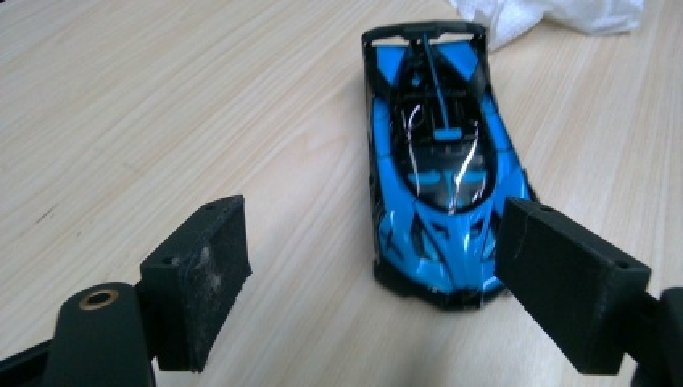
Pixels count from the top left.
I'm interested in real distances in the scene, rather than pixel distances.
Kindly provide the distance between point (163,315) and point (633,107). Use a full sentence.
distance from point (163,315) to point (633,107) is roughly 248 millimeters
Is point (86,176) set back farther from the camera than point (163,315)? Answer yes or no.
yes
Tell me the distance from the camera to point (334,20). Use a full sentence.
Along the camera's viewing axis, point (334,20) is 265 millimeters out.
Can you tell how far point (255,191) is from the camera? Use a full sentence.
From where the picture was taken, point (255,191) is about 182 millimeters away.
